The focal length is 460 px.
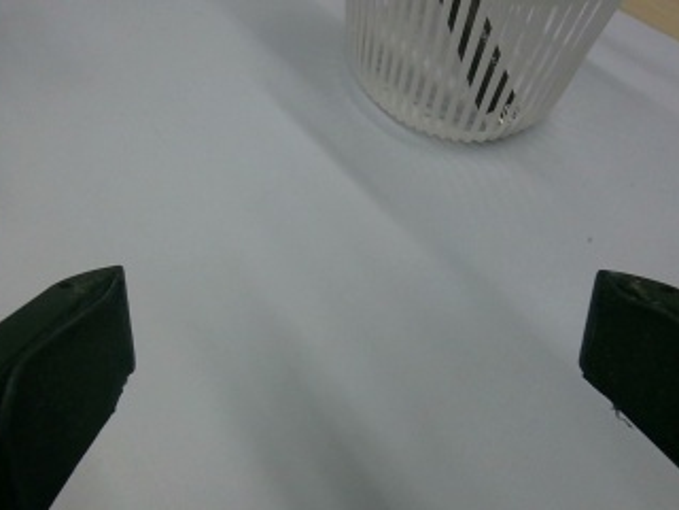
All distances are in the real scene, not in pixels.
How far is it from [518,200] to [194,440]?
184 millimetres

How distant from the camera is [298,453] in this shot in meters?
0.17

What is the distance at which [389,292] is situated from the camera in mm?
206

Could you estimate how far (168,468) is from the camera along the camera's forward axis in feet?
0.55

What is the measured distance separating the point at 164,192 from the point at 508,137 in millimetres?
185

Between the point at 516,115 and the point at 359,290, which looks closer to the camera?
the point at 359,290

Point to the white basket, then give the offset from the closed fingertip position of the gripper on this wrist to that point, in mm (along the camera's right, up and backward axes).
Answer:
[476, 64], offset (58, 91, -96)

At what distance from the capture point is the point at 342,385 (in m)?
0.18

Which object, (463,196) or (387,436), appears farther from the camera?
(463,196)

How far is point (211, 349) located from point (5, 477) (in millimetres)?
139

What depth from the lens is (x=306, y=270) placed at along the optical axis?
21.0cm

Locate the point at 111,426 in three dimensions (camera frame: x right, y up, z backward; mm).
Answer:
(-88, -66, -173)

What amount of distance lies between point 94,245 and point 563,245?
22.2cm

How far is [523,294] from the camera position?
207 mm

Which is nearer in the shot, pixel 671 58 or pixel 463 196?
pixel 463 196

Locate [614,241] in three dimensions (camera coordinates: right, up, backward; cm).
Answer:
(12.8, 0.6, -22.2)

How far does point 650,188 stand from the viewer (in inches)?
9.38

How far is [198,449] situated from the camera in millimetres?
170
